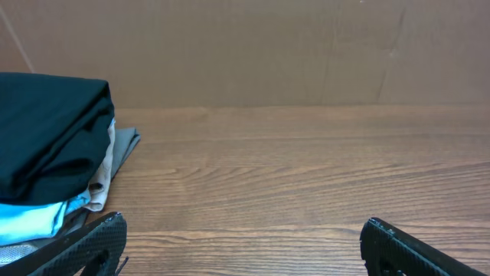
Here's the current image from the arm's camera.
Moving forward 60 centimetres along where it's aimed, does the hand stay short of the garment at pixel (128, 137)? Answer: nope
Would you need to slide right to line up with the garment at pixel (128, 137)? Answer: nope
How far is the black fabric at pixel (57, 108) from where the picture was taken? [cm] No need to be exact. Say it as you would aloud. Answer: thirty-one centimetres
